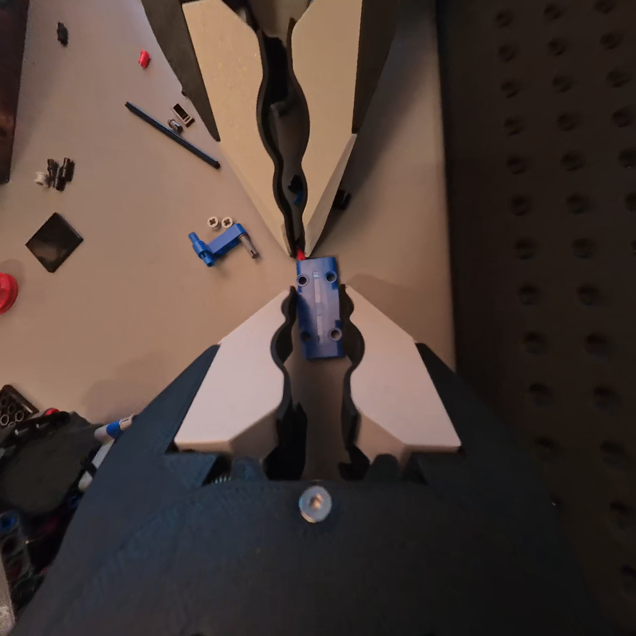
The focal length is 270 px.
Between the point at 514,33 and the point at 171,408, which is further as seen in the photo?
the point at 514,33

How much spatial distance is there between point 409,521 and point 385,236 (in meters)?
0.14

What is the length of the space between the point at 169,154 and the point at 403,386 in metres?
0.21

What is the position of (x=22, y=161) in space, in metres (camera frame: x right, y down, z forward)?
(-0.228, -0.121, 0.206)

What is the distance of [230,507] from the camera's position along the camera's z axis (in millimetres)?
49

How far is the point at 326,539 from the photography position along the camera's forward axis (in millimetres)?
45

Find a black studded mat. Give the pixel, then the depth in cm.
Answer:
(550,240), 12.0 cm

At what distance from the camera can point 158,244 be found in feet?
0.57

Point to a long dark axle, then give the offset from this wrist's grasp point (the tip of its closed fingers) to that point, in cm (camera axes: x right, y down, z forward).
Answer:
[172,134], offset (-9.9, -10.9, 3.0)

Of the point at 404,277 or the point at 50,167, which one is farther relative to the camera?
the point at 50,167

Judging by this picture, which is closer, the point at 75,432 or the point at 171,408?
the point at 171,408

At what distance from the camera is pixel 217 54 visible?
0.10 m

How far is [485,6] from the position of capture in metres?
0.14

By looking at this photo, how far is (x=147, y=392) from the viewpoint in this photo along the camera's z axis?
160mm

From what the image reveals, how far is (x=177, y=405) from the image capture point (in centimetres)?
7.2

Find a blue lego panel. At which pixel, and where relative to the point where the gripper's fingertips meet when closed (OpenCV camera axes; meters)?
(319, 306), offset (0.001, 0.009, -0.006)

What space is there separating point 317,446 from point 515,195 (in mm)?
157

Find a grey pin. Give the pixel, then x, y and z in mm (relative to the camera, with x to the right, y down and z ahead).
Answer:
[249,246], at (-40, -42, 157)

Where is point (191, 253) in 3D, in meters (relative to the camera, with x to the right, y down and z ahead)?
(-0.081, -0.041, 0.170)

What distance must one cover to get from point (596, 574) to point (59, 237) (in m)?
0.33

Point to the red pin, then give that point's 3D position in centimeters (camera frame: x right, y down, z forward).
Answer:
(300, 255), at (-1.0, -3.6, 15.4)

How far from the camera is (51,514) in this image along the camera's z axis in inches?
4.76
